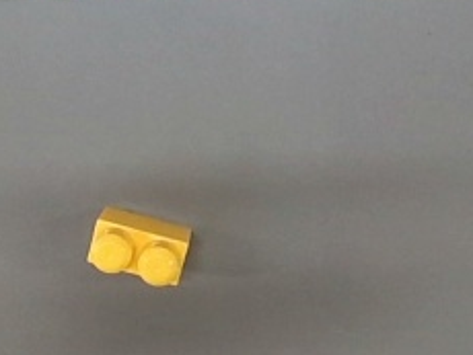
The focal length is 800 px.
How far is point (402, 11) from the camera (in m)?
0.521
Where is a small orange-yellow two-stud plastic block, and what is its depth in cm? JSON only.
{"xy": [132, 243], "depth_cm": 51.8}
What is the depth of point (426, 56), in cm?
52.6
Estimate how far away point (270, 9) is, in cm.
52.4
